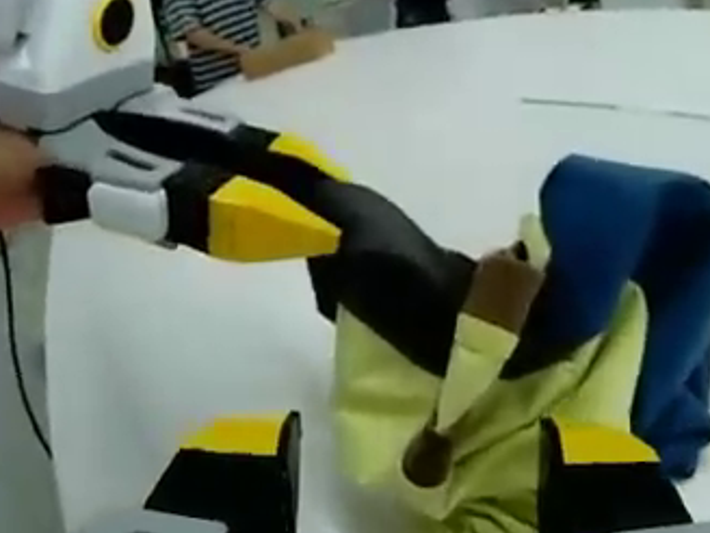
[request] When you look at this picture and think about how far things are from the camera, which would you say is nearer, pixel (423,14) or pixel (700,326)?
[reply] pixel (700,326)
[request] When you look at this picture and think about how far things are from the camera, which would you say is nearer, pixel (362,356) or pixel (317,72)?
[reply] pixel (362,356)
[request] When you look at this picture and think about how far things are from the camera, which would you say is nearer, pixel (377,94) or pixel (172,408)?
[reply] pixel (172,408)
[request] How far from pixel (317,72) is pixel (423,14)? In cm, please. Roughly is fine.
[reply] 61
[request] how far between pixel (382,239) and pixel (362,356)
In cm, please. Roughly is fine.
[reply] 4
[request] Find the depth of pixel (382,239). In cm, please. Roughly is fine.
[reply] 16
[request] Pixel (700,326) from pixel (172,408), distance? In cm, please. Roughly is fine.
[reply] 28
